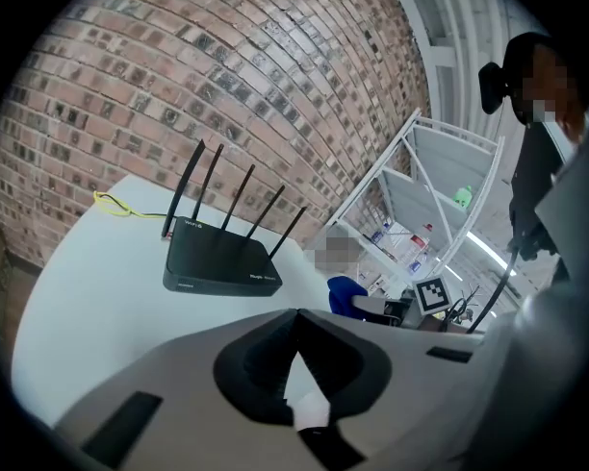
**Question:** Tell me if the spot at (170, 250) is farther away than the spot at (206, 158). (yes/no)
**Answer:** No

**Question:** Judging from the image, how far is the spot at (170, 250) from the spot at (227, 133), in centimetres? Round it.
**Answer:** Approximately 41cm

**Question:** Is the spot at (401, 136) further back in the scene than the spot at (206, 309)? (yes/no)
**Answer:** Yes

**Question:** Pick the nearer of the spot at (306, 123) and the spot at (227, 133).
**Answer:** The spot at (227, 133)

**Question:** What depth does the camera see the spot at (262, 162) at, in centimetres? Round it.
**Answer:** Approximately 52cm

